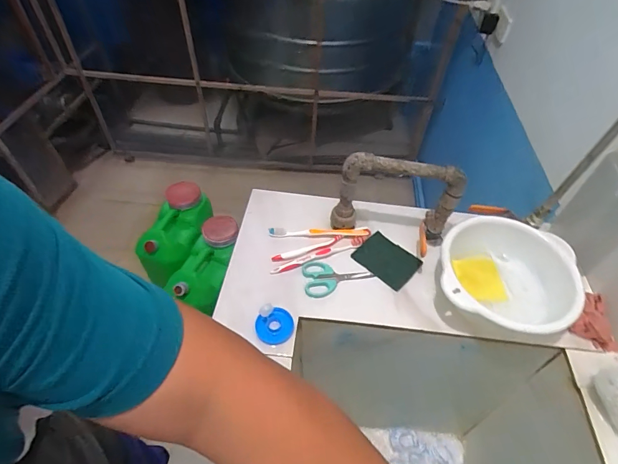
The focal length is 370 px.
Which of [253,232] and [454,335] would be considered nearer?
[454,335]

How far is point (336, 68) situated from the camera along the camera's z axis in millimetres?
1668

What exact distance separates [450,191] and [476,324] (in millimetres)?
212

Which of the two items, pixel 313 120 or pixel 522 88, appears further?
pixel 313 120

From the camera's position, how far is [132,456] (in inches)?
23.84

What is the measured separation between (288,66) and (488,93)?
33.58 inches

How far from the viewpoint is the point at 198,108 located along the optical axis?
6.734ft

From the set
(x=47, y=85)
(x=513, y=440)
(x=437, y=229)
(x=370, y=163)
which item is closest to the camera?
(x=370, y=163)

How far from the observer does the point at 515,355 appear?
575 mm

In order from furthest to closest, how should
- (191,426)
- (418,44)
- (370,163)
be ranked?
(418,44) → (370,163) → (191,426)

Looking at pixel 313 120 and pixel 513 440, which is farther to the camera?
pixel 313 120

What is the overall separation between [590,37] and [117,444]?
4.774 feet

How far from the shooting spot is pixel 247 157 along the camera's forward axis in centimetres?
208.6

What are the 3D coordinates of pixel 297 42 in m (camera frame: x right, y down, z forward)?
(-0.046, -0.795, 1.555)

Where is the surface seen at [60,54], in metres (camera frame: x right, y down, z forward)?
(-1.060, -0.756, 1.608)

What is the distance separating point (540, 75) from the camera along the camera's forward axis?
1.135 m

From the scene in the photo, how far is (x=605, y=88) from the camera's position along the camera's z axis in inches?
41.58

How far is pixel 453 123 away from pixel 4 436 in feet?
5.679

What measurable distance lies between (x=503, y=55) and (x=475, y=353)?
0.995 metres

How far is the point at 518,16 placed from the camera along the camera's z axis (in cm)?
107.9

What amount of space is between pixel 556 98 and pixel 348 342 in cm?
108.8

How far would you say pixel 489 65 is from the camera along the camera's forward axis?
1.334m

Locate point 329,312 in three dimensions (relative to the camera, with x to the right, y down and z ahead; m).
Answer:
(0.032, 0.126, 0.573)
